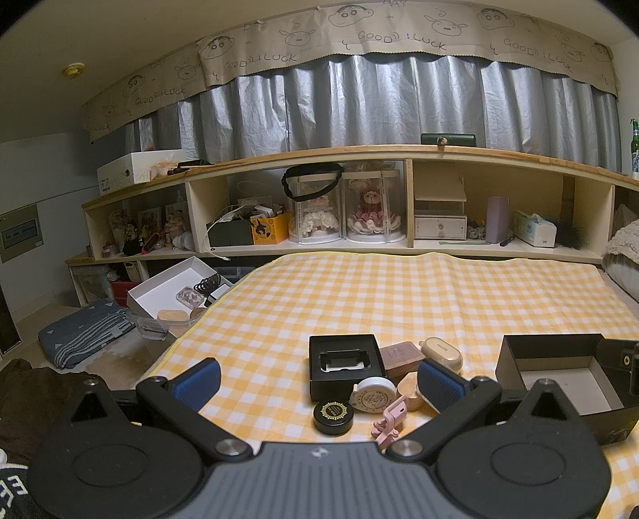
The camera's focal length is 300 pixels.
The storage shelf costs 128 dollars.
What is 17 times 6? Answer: It is 102.
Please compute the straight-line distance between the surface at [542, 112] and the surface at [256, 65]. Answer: 1118 mm
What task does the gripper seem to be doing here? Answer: It seems to be sorting or packing small items into boxes, though nothing is clearly being held yet.
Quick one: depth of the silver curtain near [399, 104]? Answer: 884 mm
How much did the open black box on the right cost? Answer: The photo can't show that.
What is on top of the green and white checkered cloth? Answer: The checkered cloth is actually yellow and white, and it has boxes and several small items on it.
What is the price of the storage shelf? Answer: The storage shelf costs 128 dollars.
